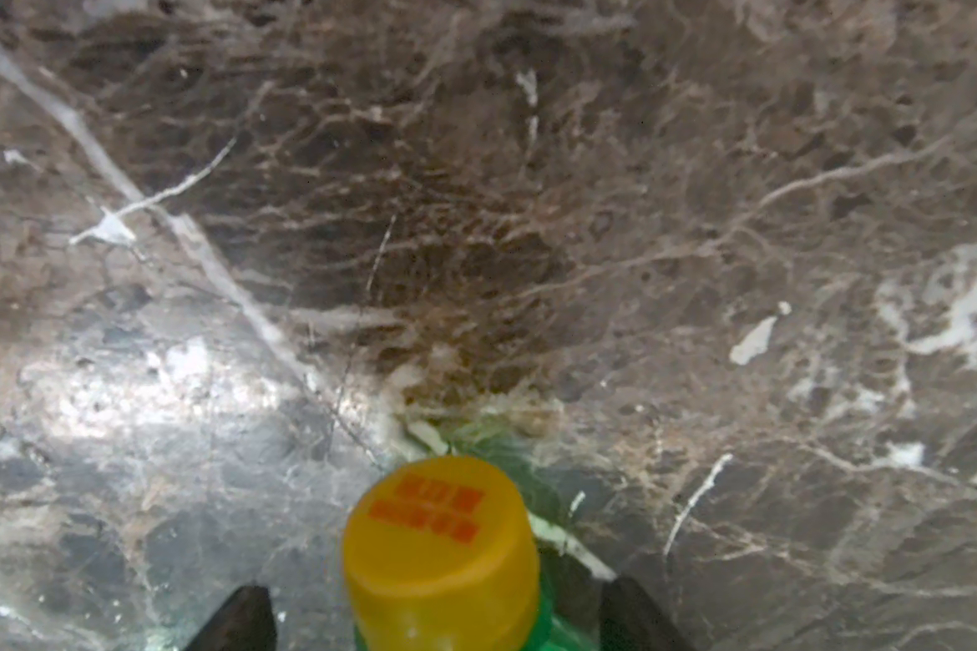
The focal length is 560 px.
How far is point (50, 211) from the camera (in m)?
0.099
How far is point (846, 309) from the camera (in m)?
0.113
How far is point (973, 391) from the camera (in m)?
0.120
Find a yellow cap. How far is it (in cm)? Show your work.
Pixel: (440, 553)
Edges: (349, 596), (536, 552)
Size in pixels = sqrt((536 - 349)**2 + (596 - 552)**2) = 192 px
Real size ~ 2.9 cm
Distance = focal length * real size / size in pixels = 560 * 2.9 / 192 = 8.5 cm
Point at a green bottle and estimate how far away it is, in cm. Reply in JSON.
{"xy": [463, 616], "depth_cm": 7.9}
